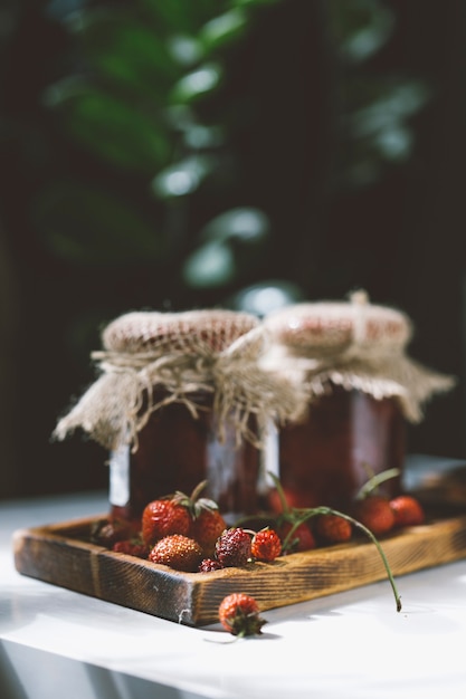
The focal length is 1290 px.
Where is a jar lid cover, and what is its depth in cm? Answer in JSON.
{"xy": [177, 329], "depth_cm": 59.3}
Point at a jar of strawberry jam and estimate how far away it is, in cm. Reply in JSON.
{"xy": [181, 408], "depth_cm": 59.5}
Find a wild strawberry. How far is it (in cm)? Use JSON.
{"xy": [178, 553], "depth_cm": 54.1}
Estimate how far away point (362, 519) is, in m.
0.622
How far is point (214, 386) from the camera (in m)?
0.599
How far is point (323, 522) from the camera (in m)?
0.600
